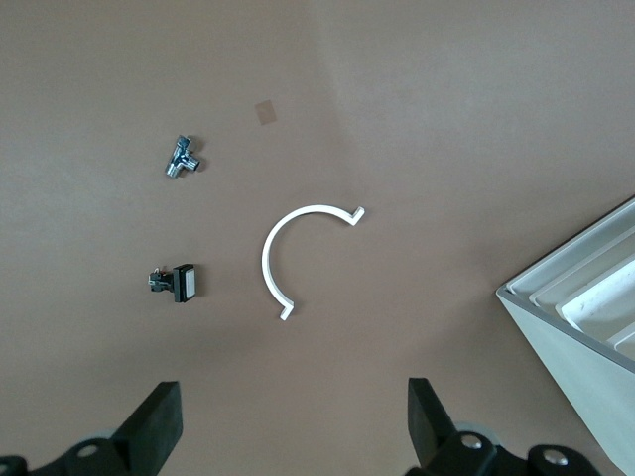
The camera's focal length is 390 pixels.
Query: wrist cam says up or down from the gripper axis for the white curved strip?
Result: up
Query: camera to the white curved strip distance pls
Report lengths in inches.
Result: 21.8 inches
